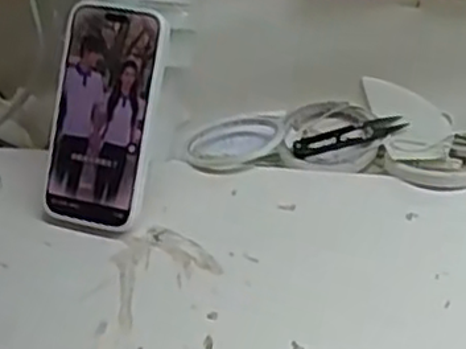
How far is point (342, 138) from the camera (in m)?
0.698
